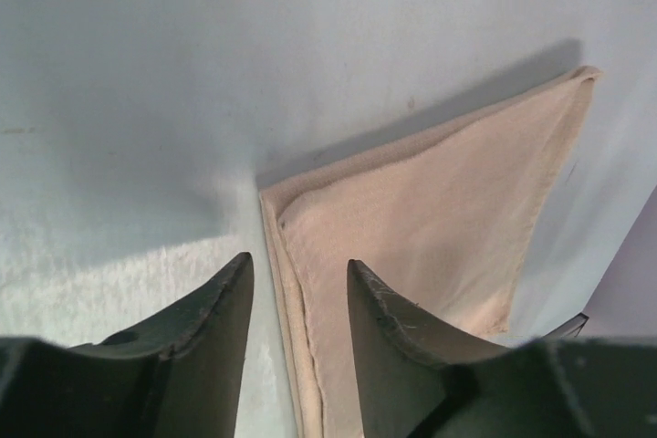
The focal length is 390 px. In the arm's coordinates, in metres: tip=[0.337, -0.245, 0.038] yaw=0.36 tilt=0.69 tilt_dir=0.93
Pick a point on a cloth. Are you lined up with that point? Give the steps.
Cloth: pixel (422, 207)
Spot straight below the gripper: (265, 238)
Gap right in the image ≈ 0.099 m
Gap up in the image ≈ -0.014 m (measured in the arm's xy plane; from this camera angle, the point appears above the landing spot)
Image right, in the arm's axes = (cos(yaw), sin(yaw)) = (cos(0.36), sin(0.36)) = (0.936, 0.352)
Image up, in the arm's axes = (-sin(yaw), cos(yaw)) = (-0.352, 0.936)
Move = gap right × image right + gap up × image up = 0.099 × (0.936, 0.352) + (-0.014) × (-0.352, 0.936) = (0.098, 0.022) m
Target = tip + move = (0.337, -0.245) + (0.098, 0.022) = (0.435, -0.223) m
Length of the move = √(0.098² + 0.022²) = 0.100 m
Lined up (within 0.02 m)? 0.100 ≥ 0.02, so no
